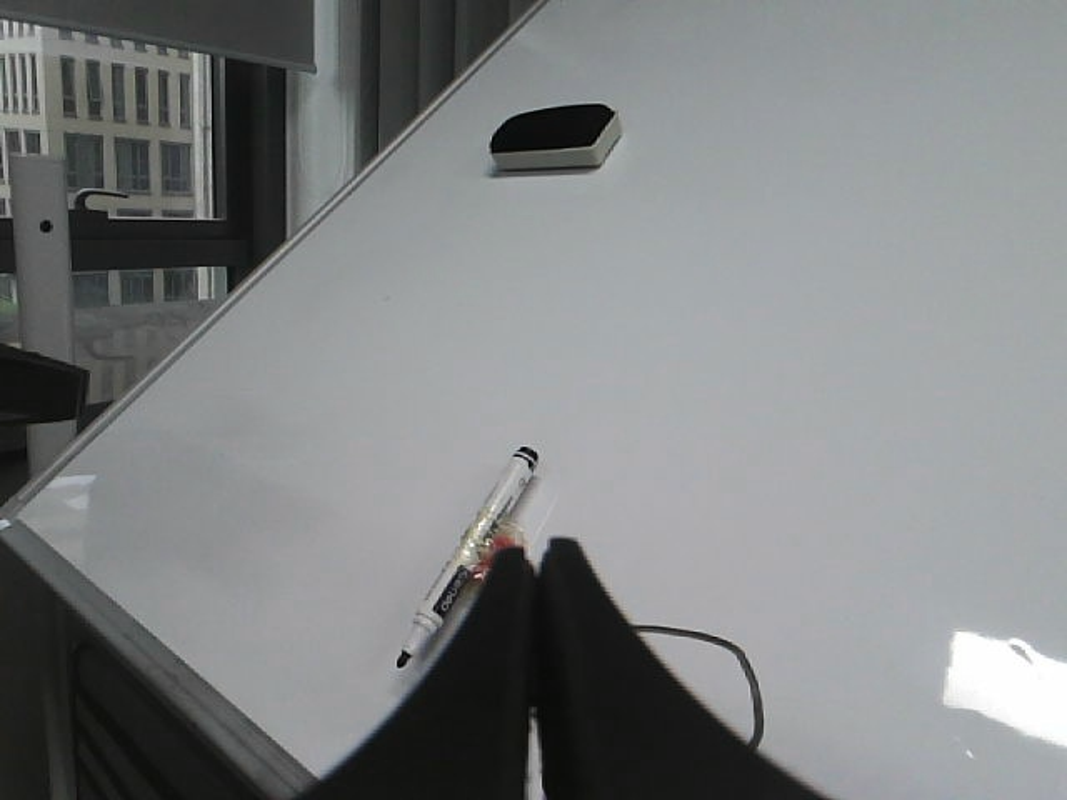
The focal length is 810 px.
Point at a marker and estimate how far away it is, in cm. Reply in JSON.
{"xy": [442, 595], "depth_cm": 42.6}
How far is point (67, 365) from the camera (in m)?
0.348
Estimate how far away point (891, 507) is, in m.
0.391
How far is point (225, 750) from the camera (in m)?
0.434
